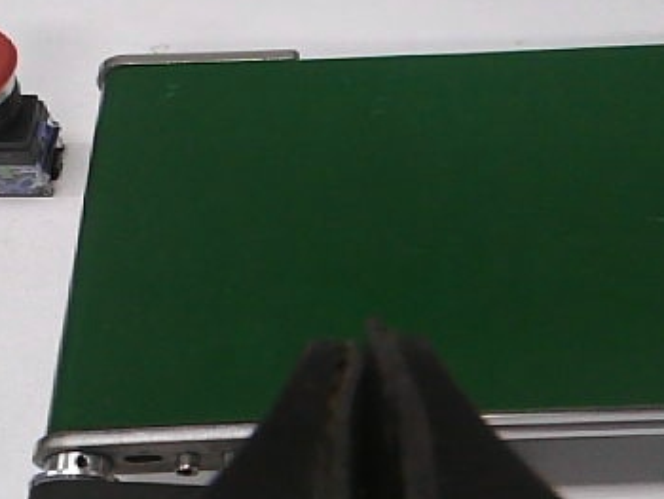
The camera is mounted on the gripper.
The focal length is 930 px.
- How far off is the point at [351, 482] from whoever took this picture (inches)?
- Estimated at 3.9 inches.
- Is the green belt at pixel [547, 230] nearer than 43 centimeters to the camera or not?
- Yes
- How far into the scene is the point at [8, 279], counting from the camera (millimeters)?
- About 399 millimeters.
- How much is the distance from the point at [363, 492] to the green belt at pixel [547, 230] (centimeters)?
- ~22.7 centimeters
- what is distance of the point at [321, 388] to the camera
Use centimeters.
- About 10.3 centimeters.
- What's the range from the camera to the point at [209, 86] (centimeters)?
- 36.1 centimeters, roughly.
